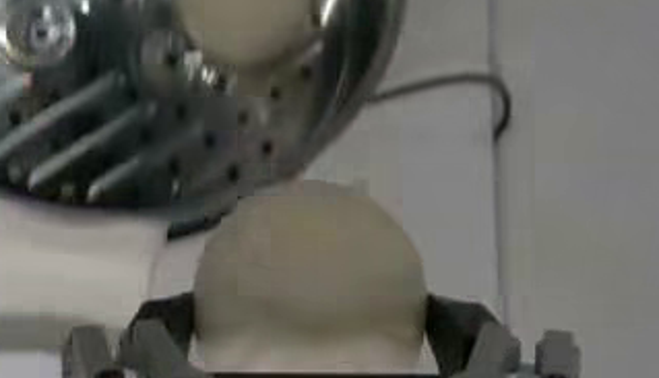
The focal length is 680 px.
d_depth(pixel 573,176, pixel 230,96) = 9.2 inches
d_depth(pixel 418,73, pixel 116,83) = 9.0 inches
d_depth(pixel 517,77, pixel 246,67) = 9.2 inches
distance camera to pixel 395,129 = 22.6 inches
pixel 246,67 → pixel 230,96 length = 0.8 inches
